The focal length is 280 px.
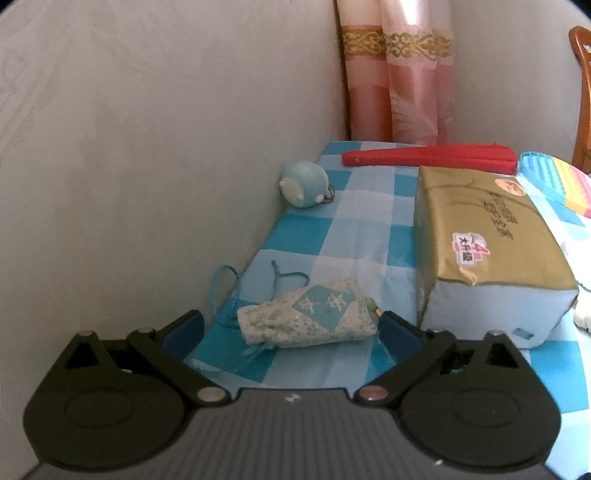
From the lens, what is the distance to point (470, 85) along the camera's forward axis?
0.74 metres

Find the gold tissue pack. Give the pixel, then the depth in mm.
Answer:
[484, 240], 121 mm

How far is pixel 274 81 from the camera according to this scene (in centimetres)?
22.7

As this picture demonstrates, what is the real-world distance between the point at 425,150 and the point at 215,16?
0.32 metres

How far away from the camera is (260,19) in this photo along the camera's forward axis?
0.589ft

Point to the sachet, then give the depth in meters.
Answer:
(308, 319), 0.147 meters

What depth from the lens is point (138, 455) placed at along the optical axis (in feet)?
0.11

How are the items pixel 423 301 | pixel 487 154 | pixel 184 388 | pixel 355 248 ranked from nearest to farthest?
pixel 184 388 < pixel 423 301 < pixel 355 248 < pixel 487 154

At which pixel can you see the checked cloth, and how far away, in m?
[369,229], 0.242 m

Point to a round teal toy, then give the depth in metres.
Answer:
(305, 184), 0.258 metres

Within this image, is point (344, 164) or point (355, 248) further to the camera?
point (344, 164)

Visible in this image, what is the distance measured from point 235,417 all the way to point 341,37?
643 millimetres

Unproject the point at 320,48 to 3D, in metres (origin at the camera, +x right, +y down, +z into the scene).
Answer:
(0.041, -0.305, 0.340)

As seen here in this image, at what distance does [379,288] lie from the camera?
0.613 ft

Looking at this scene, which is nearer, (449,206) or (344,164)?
(449,206)

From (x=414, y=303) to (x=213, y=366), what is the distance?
0.14m

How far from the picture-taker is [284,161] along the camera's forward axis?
0.907ft

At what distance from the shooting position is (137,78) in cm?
9.7

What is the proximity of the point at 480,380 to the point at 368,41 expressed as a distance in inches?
22.62

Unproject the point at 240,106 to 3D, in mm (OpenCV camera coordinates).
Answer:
(-39, -106, 185)

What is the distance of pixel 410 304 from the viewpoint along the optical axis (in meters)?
0.17
